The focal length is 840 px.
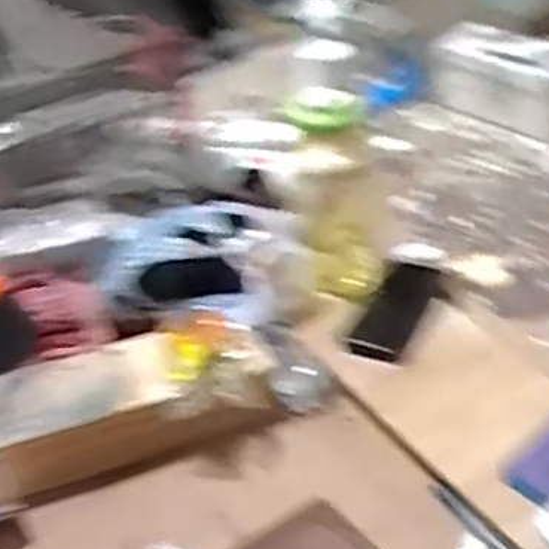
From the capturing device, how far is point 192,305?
96.8 cm

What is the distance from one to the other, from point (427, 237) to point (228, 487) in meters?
0.51

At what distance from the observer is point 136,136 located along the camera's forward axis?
1.35 metres

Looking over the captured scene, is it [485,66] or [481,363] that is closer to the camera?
[481,363]

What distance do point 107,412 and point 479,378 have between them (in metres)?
0.39

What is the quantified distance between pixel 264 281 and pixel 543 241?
42.0cm

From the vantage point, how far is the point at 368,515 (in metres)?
0.81

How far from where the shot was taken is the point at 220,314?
97.6 cm

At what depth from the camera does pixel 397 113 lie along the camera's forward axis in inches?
58.73

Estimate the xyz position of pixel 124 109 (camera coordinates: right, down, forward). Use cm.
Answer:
(-24.2, -26.8, 146.5)

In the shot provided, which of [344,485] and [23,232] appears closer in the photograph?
[344,485]

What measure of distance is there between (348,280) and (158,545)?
417 millimetres

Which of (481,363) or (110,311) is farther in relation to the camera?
(110,311)

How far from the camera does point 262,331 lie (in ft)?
3.15

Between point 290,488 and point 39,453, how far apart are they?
251 mm

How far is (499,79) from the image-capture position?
139.4 centimetres

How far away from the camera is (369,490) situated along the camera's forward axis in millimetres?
829

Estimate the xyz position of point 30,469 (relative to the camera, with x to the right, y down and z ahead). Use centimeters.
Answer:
(-24.2, 19.6, 86.5)

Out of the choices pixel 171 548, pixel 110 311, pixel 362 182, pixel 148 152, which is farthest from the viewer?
pixel 148 152

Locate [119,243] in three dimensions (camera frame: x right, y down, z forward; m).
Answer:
(-0.184, -0.035, 1.063)

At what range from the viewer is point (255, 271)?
103.9 cm

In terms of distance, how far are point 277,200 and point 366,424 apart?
0.42 meters

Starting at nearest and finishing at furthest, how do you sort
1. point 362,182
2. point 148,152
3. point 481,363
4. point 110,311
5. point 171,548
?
point 171,548
point 481,363
point 110,311
point 362,182
point 148,152
